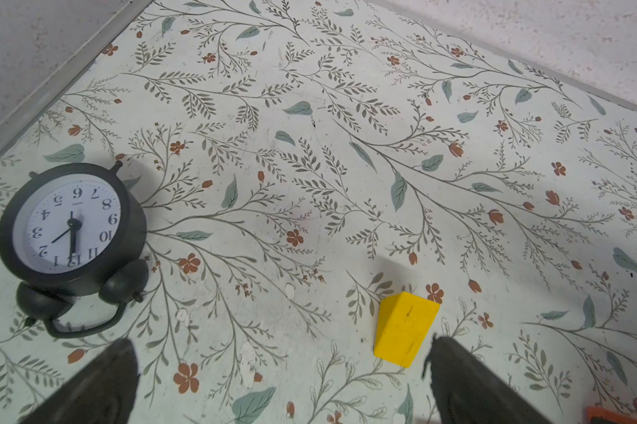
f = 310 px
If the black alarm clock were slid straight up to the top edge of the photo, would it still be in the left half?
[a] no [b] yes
b
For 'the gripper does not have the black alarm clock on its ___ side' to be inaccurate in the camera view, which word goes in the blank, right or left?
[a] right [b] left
b
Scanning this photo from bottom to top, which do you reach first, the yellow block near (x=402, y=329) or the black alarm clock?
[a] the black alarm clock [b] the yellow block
b
